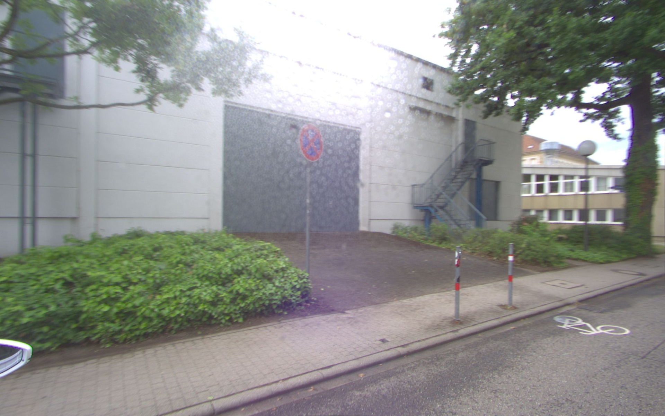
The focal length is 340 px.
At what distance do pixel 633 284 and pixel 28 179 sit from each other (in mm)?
14756

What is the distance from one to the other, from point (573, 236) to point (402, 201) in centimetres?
683

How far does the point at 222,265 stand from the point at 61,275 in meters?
1.77

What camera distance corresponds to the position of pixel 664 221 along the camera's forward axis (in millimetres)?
25338

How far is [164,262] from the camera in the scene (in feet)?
16.4

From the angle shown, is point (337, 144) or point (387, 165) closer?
point (337, 144)

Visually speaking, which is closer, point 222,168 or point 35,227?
point 35,227

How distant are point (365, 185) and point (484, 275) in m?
7.39

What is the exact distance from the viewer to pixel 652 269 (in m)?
10.2

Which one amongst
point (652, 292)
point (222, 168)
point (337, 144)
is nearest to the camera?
point (652, 292)

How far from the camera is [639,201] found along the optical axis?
41.3 ft

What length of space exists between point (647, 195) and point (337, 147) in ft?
38.2

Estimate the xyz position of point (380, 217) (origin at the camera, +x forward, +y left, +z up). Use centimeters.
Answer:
(1522, -213, -15)

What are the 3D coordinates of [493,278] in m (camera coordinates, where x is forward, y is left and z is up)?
(7.87, -3.73, -1.42)

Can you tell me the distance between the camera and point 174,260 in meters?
4.70

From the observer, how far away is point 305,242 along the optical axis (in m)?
10.2

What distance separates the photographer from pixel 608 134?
1677 centimetres

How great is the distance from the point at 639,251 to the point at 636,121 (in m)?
4.76

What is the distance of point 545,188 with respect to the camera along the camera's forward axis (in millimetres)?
32286

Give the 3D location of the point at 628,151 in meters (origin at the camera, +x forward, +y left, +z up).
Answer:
(13.16, -11.45, 2.35)

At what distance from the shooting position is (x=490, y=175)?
771 inches

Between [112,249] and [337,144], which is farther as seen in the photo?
[337,144]

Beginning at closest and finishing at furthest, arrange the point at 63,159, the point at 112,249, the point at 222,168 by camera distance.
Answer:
the point at 112,249
the point at 63,159
the point at 222,168
